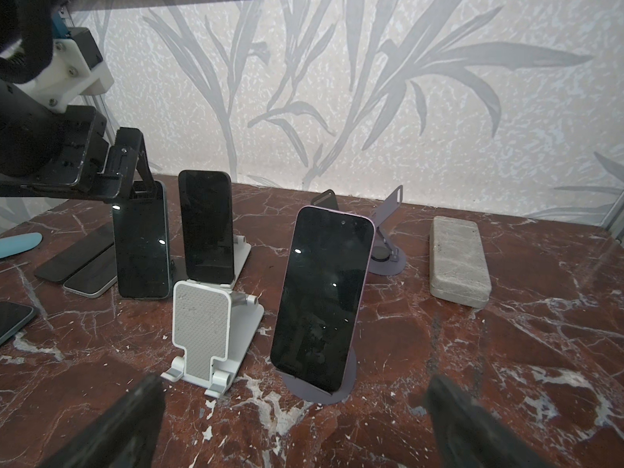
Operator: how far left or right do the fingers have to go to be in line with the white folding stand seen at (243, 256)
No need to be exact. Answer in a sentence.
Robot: Compared with the fingertips, the white folding stand seen at (243, 256) sits off to the side by 8 centimetres to the left.
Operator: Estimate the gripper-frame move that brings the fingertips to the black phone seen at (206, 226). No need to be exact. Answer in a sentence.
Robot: Move the gripper 12 centimetres to the left, 6 centimetres down and 26 centimetres forward.
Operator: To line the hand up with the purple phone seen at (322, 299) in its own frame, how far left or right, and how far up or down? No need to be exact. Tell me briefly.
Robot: Move 2 centimetres to the right and 6 centimetres down.
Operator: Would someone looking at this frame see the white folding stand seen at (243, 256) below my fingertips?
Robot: No.
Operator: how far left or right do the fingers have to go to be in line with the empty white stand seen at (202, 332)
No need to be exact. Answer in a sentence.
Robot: Compared with the fingertips, the empty white stand seen at (202, 332) sits off to the side by 9 centimetres to the left.
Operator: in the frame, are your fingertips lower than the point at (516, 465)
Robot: No.
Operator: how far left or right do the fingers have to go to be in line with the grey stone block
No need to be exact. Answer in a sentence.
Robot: Compared with the fingertips, the grey stone block sits off to the side by 23 centimetres to the right.
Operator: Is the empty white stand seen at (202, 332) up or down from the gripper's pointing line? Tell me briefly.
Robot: Move down.
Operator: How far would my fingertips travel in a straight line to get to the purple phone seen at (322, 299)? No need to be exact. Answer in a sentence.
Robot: The separation between the fingertips and the purple phone seen at (322, 299) measures 14 centimetres.
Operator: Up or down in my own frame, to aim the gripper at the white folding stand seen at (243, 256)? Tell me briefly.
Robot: Move the gripper down.
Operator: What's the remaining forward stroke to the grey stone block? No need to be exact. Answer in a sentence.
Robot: In the pointing direction, the distance still to close between the jaws and the grey stone block is 26 centimetres.
